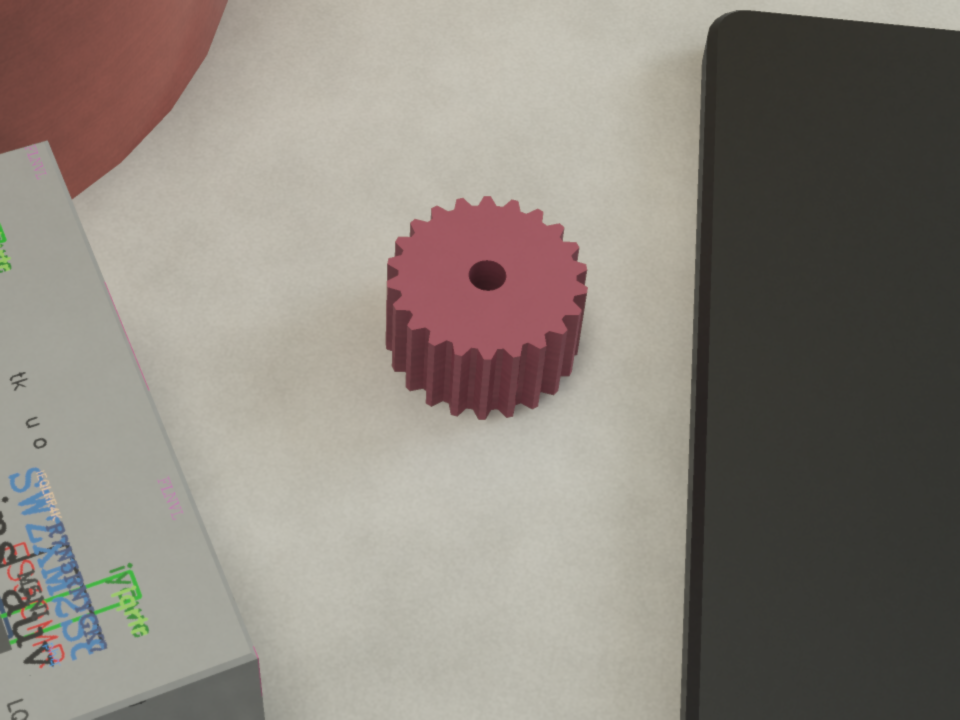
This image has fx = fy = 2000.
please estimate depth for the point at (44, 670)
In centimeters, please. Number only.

27.8

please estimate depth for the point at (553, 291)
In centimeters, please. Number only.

37.0

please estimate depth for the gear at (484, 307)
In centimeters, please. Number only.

36.7

